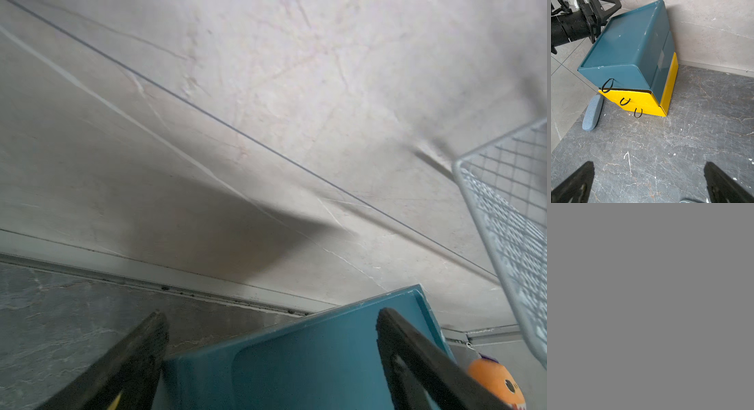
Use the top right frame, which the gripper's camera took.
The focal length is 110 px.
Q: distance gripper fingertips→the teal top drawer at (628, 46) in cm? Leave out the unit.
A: 23.0
